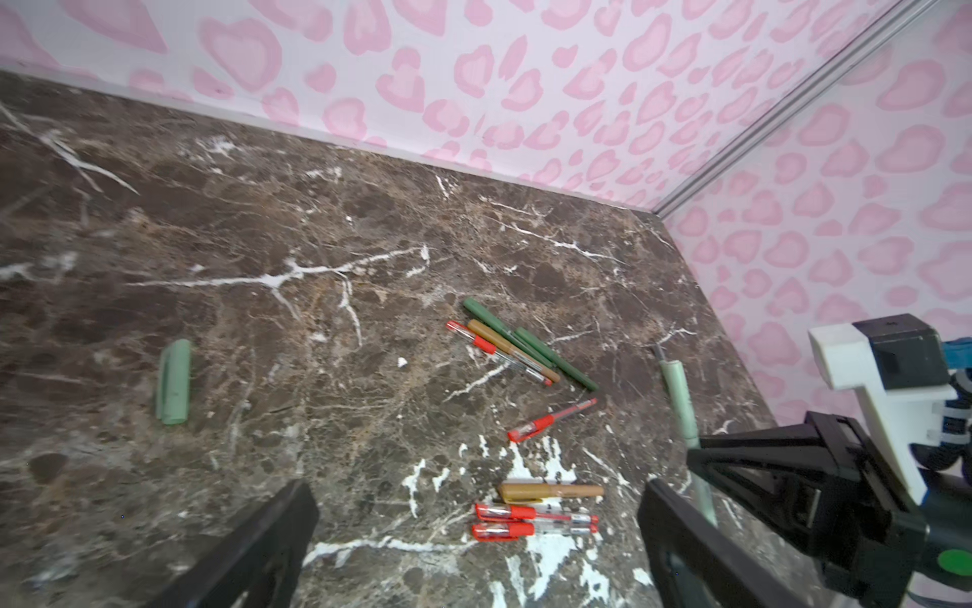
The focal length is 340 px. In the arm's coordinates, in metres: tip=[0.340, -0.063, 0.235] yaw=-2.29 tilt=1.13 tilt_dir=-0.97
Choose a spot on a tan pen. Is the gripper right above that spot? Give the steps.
Tan pen: pixel (481, 330)
Where the gripper would land: (336, 531)
Gap right in the picture ≈ 0.121 m
Gap up in the picture ≈ 0.191 m
Picture right, in the arm's axes = (cos(yaw), sin(yaw)) = (cos(-2.29), sin(-2.29)) = (-0.659, -0.752)
Picture up, in the arm's axes = (-sin(yaw), cos(yaw)) = (0.752, -0.659)
Move = gap right × picture right + gap up × picture up = 0.121 × (-0.659, -0.752) + 0.191 × (0.752, -0.659) = (0.064, -0.217) m
New position = tip + move = (0.340, -0.063) + (0.064, -0.217) = (0.404, -0.280) m
Distance to move = √(0.064² + (-0.217)²) = 0.226 m
Lined up (within 0.02 m)? 0.226 ≥ 0.02, so no
